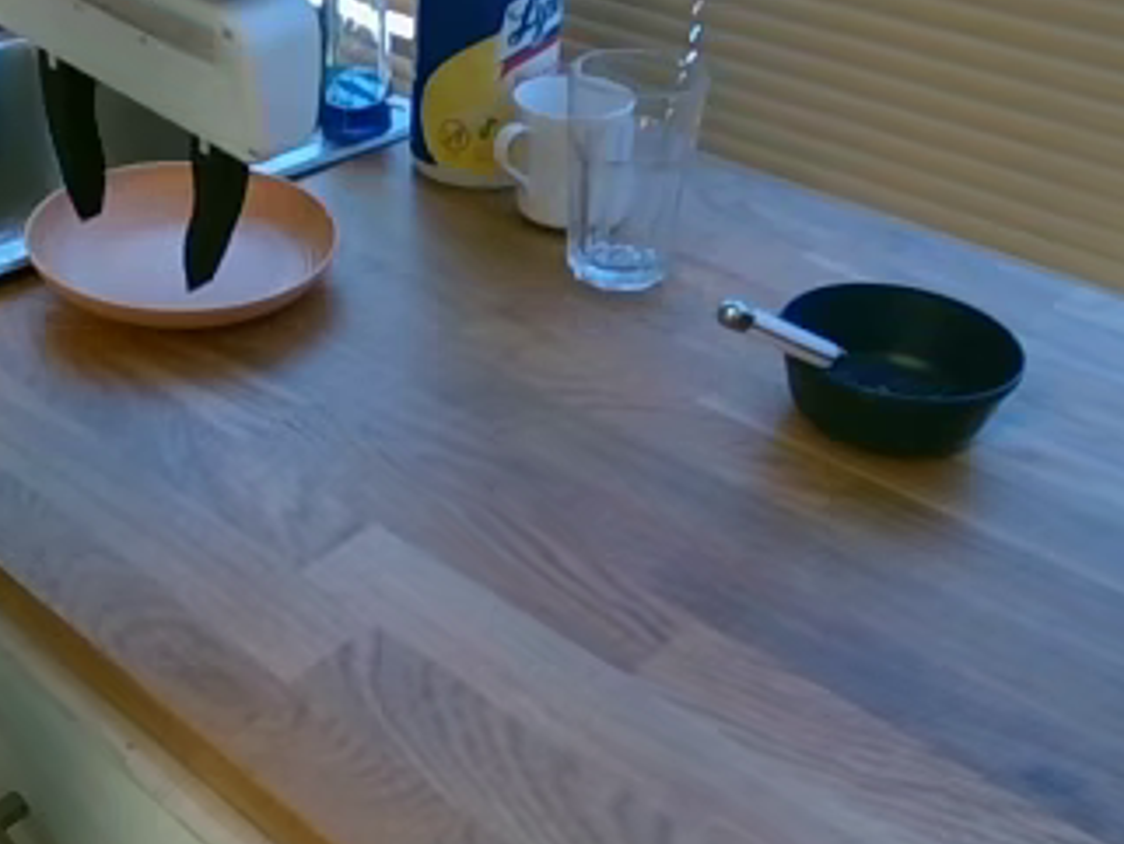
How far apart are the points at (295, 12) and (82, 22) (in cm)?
12.3
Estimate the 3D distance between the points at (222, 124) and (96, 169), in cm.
13.8
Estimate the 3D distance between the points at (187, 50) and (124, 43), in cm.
4.3
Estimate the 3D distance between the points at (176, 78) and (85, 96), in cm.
9.5
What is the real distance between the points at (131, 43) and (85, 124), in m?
0.09
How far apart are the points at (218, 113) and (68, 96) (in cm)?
12.1
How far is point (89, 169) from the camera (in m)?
0.72
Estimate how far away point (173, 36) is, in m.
0.61
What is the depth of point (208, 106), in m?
0.61
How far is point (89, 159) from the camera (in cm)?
71.8
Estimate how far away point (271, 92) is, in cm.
58.4
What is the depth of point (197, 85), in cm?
61.2
